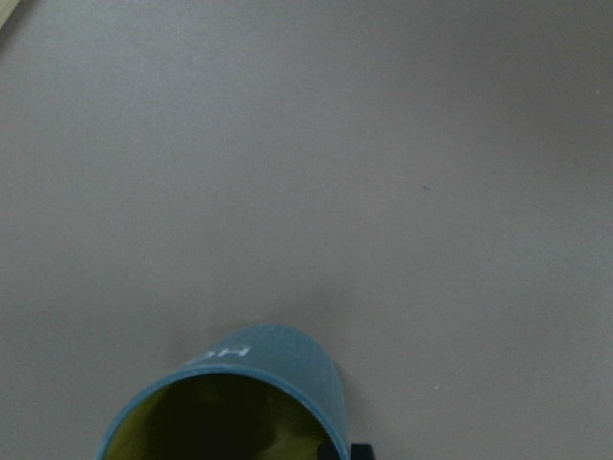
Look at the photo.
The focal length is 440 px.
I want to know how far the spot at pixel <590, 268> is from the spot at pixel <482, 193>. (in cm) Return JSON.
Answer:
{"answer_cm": 7.4}
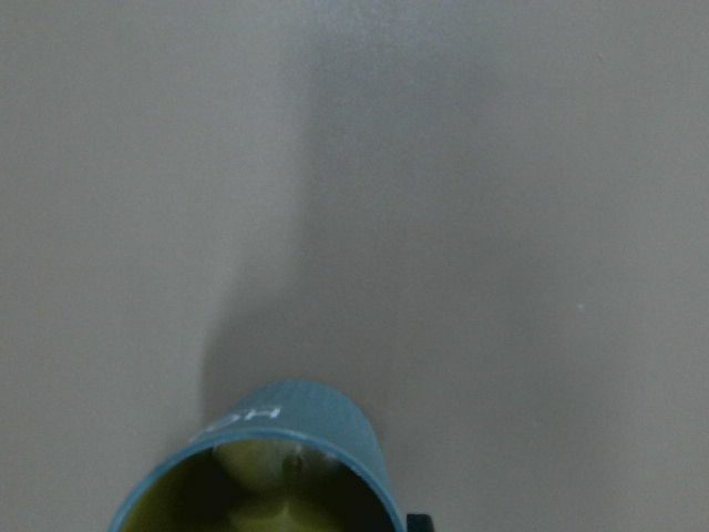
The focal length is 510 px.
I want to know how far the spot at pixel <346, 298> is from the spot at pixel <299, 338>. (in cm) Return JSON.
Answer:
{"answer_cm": 2.8}
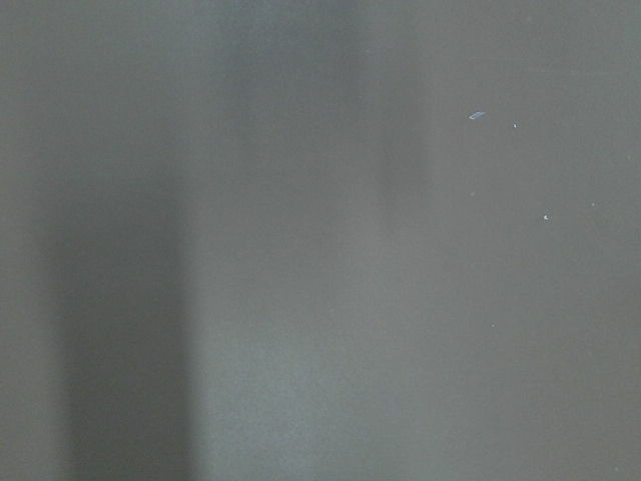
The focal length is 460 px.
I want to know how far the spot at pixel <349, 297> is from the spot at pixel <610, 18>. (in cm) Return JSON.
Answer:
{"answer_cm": 31.2}
